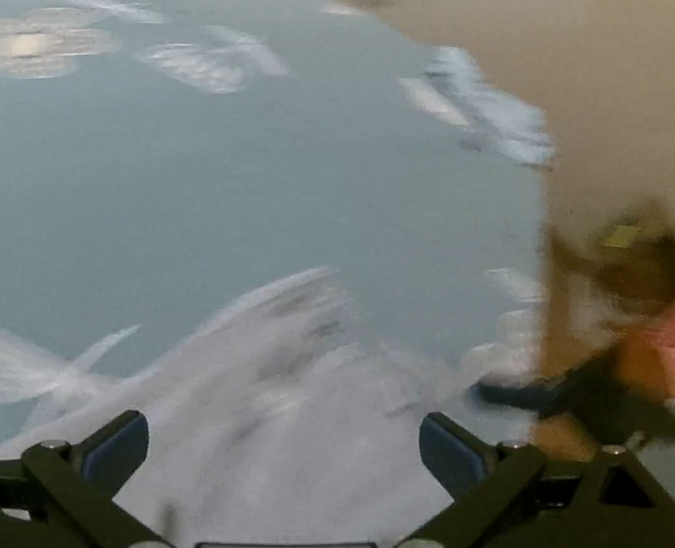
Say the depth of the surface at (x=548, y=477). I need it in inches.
Looks like 3.3in.
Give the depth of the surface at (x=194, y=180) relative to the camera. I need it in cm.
Somewhere near 32.3cm.
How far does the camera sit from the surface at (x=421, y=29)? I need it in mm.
It's roughly 1364mm from the lens.
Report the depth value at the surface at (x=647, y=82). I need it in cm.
The camera is 118.6cm from the surface at (x=647, y=82).
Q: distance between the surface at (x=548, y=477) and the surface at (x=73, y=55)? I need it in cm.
Looks like 47.7cm.
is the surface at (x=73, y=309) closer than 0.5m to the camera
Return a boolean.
true
